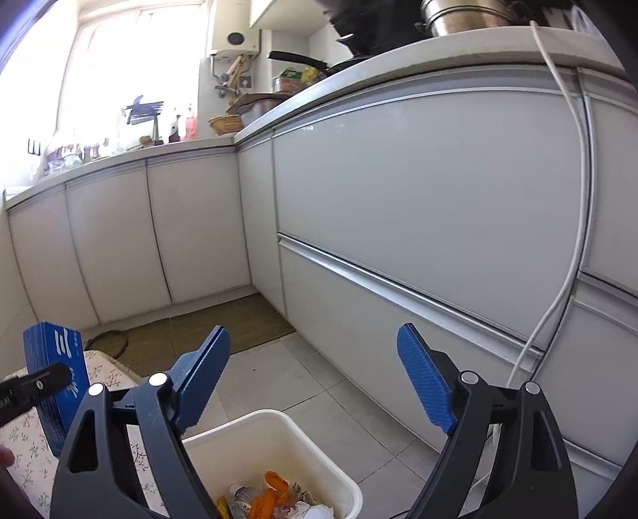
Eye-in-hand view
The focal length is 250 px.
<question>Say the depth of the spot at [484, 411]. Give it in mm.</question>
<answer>51 millimeters</answer>
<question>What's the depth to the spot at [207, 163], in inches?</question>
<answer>35.6 inches</answer>
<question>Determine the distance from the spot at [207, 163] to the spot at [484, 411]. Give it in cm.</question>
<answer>109.3 centimeters</answer>
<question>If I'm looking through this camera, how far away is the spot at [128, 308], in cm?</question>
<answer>86.6 centimeters</answer>
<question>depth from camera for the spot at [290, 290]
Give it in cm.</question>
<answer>78.1 centimeters</answer>
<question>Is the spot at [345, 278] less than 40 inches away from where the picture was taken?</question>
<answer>yes</answer>
